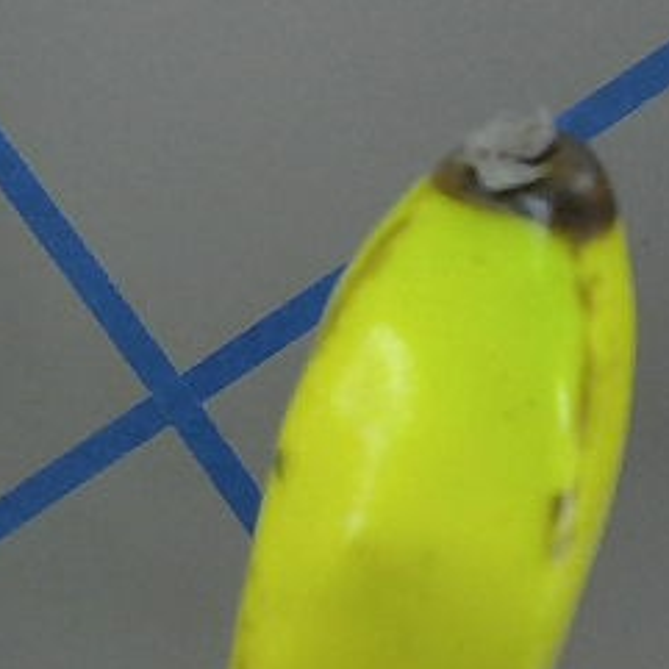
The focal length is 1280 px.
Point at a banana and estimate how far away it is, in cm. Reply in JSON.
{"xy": [442, 484], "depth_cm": 12.3}
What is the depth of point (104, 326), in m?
0.360
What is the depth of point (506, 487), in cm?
12.3
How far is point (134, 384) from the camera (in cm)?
36.1
